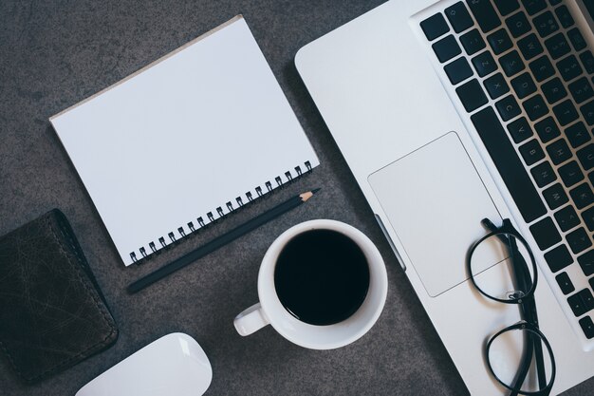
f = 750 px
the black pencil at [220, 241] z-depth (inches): 24.2
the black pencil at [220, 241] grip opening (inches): 0.3
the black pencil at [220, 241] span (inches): 6.9
